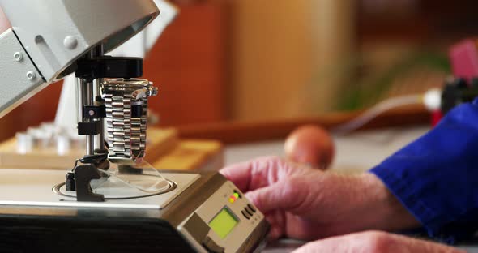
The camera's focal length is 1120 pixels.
Is the spot at (104, 93) nearer to the point the photo was taken from than the spot at (455, 201)? Yes or no?
Yes
how about the metal bracket located at (85, 183), is it farther than 200 cm from the camera
Yes or no?
No
I wonder if the vertical metal post located at (98, 93) is further away from the camera than the spot at (454, 179). Yes or no?
No
